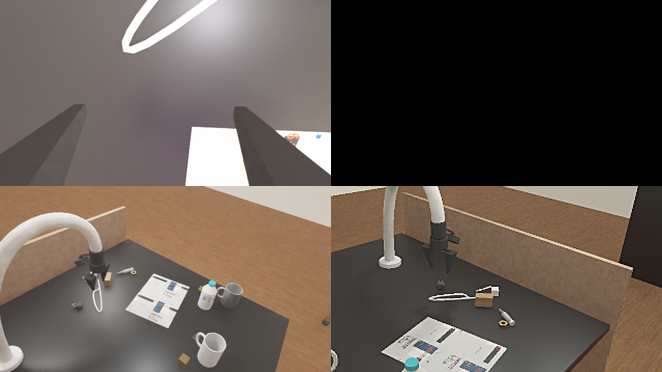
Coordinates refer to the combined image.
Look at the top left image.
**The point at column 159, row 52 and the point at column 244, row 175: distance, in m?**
0.190 meters.

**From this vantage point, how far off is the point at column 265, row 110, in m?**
0.249 meters.

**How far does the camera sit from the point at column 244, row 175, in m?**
0.302 meters.

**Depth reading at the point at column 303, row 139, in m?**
0.267 meters.

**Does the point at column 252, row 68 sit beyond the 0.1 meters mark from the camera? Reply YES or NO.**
YES.

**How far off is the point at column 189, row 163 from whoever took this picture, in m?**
0.293 meters.

